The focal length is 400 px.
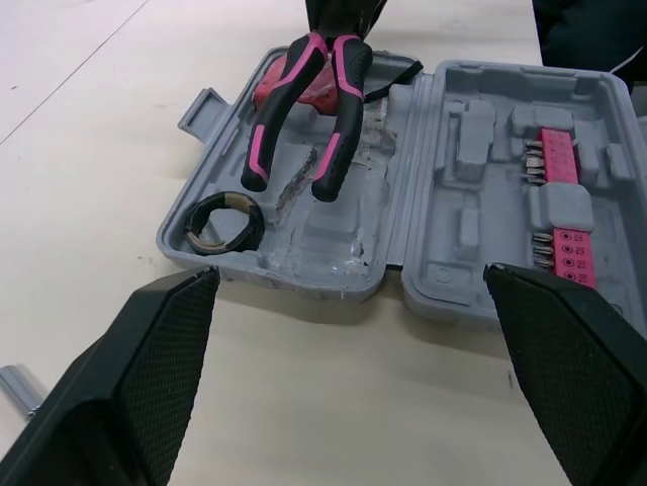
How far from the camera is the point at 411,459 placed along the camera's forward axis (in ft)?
0.537

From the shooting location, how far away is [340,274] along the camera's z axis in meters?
0.208

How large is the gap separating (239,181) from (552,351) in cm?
21.2

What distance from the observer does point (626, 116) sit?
0.244m

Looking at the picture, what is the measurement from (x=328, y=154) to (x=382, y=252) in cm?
5.5

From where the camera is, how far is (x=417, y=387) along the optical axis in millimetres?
181

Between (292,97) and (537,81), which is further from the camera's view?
(537,81)

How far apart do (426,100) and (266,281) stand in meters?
0.168

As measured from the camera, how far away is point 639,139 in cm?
23.0

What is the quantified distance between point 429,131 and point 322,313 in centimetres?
13.4

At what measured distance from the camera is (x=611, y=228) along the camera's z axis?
0.209 meters

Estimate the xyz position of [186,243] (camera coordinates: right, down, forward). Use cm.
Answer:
(-7.5, -0.3, 22.7)

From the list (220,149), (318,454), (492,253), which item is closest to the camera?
(318,454)

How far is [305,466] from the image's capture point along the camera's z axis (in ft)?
0.543

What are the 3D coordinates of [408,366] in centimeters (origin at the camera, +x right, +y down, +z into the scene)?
(4.2, 5.5, 18.6)

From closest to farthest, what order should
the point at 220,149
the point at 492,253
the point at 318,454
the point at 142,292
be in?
the point at 142,292 → the point at 318,454 → the point at 492,253 → the point at 220,149

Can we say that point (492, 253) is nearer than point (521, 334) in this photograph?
No

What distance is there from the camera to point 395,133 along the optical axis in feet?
0.853

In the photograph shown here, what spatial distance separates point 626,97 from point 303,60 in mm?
210

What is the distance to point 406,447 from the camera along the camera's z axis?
0.547 feet

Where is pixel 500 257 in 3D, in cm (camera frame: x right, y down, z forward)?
(9.4, 0.4, 20.3)

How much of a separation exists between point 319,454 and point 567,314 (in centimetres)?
13.2

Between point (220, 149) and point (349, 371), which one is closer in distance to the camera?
point (349, 371)
